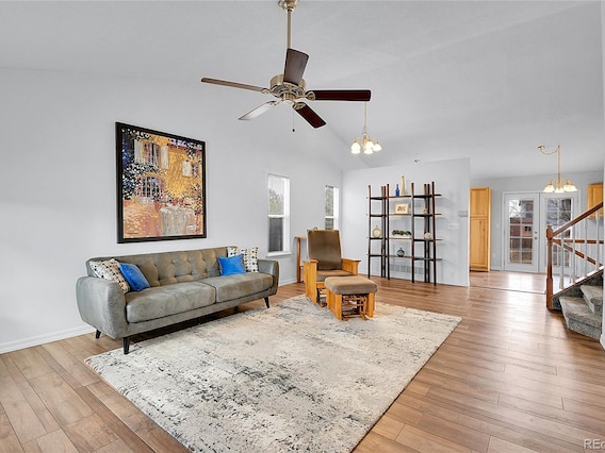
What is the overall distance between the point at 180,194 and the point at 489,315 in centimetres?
432

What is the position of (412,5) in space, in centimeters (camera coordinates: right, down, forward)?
(99, -197, 285)

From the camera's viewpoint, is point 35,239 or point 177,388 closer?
point 177,388

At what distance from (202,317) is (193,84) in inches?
122

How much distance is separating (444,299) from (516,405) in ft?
9.92

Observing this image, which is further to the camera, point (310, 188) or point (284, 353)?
point (310, 188)

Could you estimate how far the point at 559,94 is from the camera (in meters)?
4.51

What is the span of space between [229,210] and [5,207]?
101 inches

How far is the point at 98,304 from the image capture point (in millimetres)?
2972

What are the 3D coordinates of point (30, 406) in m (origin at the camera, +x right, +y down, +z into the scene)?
(-1.77, 1.18, 2.16)

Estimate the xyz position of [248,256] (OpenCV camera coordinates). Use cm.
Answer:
(-77, 44, 467)

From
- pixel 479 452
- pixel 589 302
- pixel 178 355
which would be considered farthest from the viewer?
pixel 589 302

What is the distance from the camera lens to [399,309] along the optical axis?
430cm

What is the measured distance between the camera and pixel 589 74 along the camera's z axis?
13.4 ft

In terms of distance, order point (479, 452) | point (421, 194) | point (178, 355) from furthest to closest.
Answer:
point (421, 194)
point (178, 355)
point (479, 452)

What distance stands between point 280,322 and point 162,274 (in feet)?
4.95

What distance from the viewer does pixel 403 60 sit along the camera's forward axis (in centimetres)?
418

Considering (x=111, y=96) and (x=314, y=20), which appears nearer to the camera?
(x=314, y=20)

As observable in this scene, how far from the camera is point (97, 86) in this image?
3595 millimetres

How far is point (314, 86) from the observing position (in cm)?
475

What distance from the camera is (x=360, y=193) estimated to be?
750 cm

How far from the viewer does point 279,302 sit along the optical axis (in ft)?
15.5

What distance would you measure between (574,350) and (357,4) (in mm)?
3695
